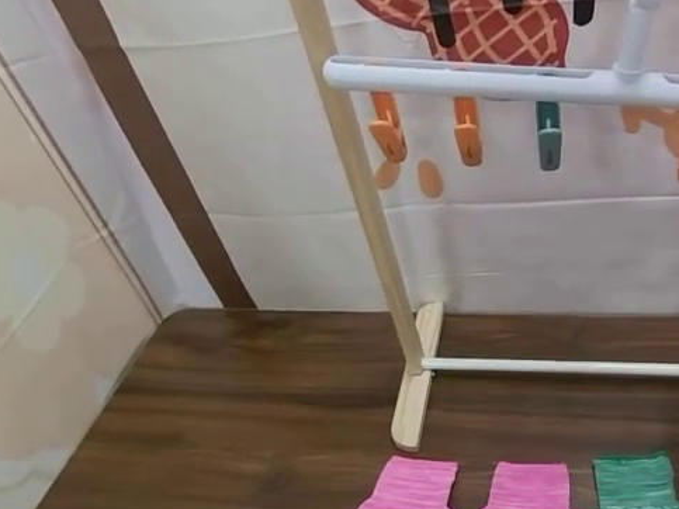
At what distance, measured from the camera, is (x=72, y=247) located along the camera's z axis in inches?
30.37

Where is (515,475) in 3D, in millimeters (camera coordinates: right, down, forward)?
(158, 222, 576)

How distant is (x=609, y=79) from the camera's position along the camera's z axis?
0.415 meters

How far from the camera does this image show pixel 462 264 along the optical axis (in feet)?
2.437

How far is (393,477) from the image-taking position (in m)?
0.608

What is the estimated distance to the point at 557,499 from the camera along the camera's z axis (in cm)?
54.8

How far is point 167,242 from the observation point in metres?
0.850

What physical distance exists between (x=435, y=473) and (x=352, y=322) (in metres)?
0.273

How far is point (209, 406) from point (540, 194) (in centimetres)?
43.4

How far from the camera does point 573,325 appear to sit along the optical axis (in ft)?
2.351

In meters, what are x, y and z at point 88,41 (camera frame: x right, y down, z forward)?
(-0.213, -0.202, 0.672)

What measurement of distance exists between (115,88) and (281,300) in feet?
1.000

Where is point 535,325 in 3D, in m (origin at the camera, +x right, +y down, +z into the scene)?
(0.221, 0.087, 0.733)

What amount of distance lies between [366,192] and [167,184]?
0.303 m

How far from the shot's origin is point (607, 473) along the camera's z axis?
558 mm

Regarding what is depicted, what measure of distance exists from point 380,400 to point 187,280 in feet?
1.030

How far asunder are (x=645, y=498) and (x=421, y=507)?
0.648 ft

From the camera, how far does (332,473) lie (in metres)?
0.631
